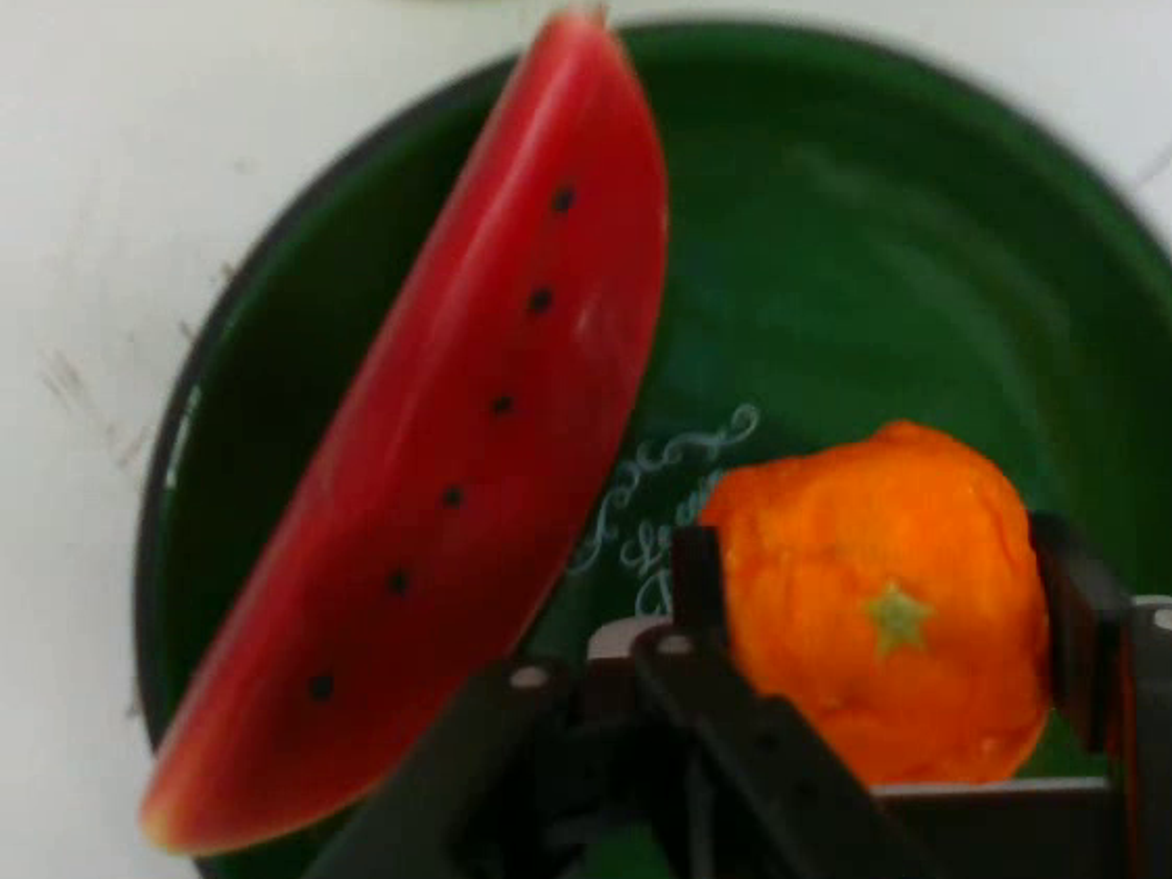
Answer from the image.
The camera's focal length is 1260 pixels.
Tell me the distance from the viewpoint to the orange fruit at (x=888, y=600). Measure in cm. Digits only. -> 17.0
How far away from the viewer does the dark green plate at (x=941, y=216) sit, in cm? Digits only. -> 25.5
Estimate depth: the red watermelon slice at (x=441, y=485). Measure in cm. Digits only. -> 21.2
